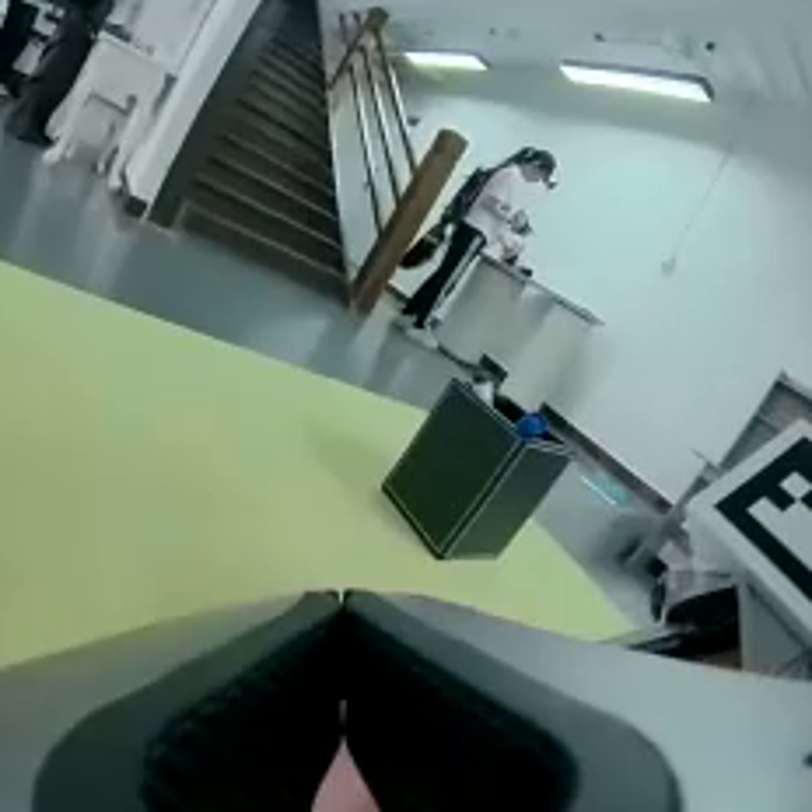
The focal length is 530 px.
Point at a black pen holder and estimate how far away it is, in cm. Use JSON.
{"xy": [470, 467], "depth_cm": 38.8}
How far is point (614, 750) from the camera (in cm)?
5.0
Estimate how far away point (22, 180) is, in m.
2.18
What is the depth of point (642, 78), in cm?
292.0
